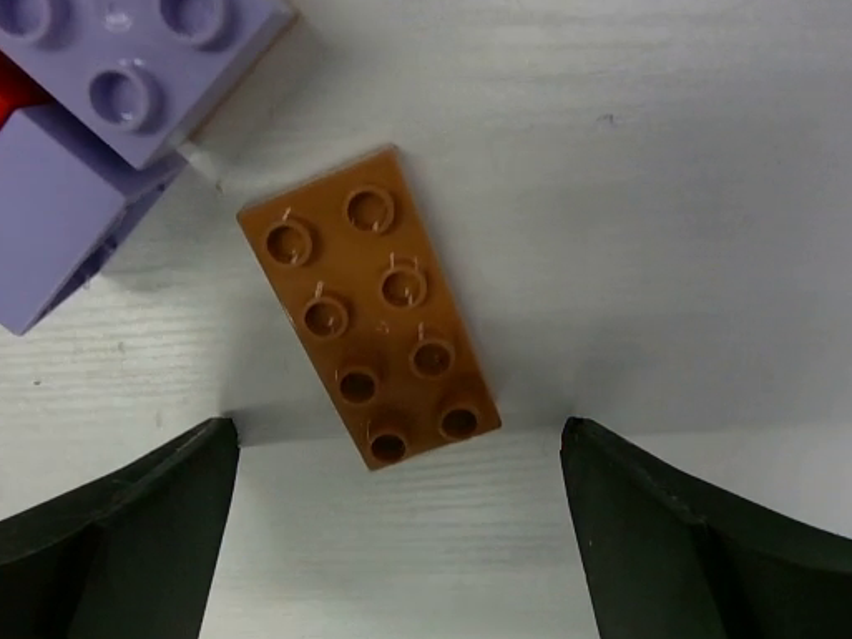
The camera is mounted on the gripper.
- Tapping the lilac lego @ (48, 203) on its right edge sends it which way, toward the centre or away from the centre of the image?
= away from the centre
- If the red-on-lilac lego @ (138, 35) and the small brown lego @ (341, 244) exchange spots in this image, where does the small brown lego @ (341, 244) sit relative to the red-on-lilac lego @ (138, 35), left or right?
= left
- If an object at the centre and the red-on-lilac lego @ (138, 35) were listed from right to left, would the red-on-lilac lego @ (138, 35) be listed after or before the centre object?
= after
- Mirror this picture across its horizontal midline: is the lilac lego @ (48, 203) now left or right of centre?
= left
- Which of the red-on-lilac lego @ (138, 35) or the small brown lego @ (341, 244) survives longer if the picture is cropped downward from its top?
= the small brown lego
